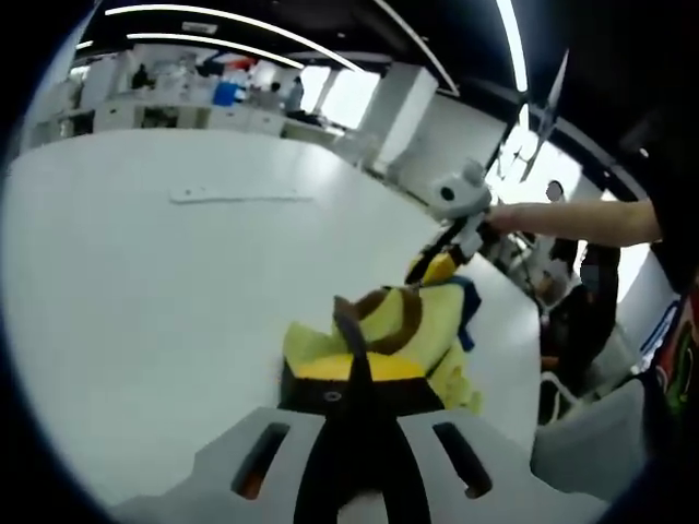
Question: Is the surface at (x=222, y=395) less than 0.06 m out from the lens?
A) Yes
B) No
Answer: B)

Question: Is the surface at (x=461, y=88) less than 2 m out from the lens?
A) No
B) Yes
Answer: A)

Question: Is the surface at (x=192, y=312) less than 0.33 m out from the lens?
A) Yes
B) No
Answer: A)

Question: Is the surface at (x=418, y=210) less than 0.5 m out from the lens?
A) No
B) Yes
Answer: A)

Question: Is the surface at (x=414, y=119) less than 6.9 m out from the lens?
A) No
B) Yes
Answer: B)

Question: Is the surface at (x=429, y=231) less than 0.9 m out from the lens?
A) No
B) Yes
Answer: B)

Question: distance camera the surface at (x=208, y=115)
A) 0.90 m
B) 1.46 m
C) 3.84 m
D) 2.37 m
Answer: B)

